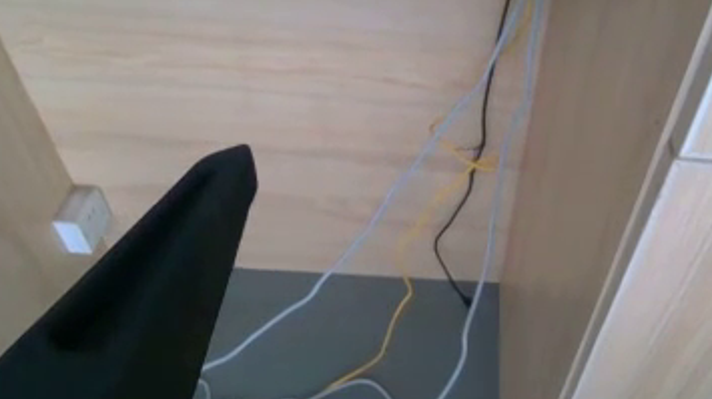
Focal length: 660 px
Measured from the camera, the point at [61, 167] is 112 cm away.
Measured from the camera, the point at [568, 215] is 59 cm away.
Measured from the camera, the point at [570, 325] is 55 cm away.
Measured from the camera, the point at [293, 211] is 114 cm away.
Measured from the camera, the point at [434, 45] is 85 cm away.
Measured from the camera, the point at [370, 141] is 100 cm away.
